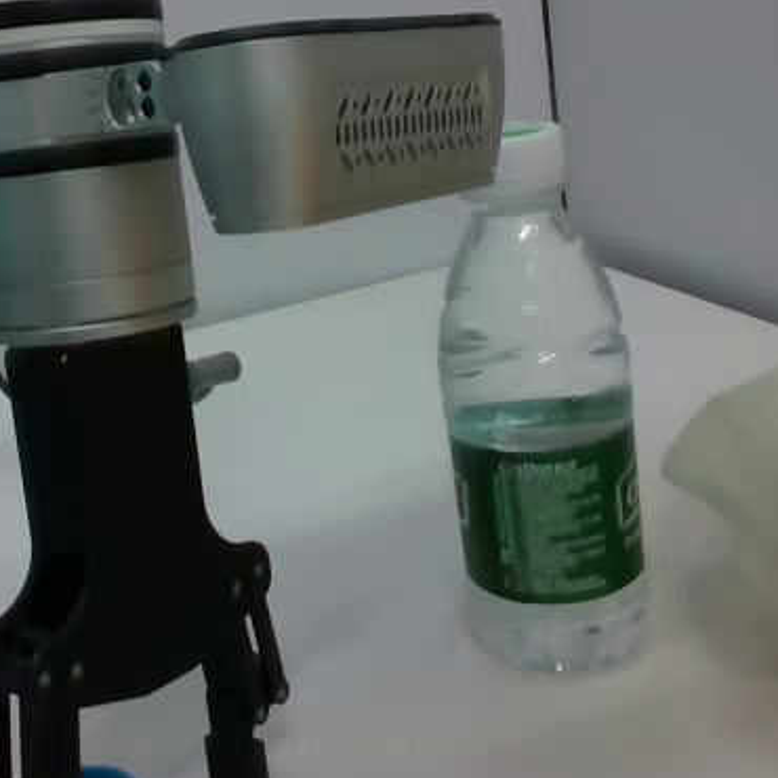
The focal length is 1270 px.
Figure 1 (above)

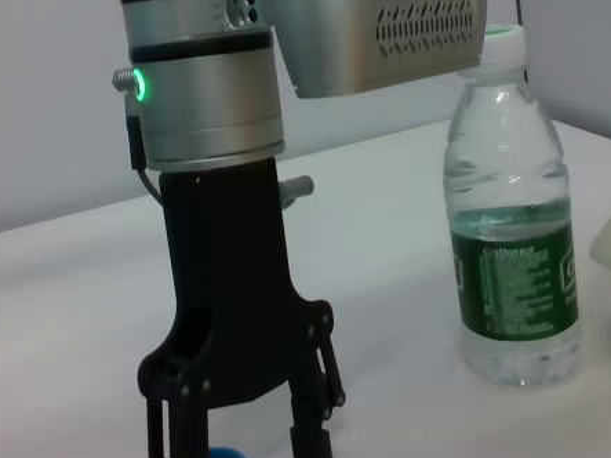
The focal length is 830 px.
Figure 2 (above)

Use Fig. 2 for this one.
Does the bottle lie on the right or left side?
Right.

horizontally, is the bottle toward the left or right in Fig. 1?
Right.

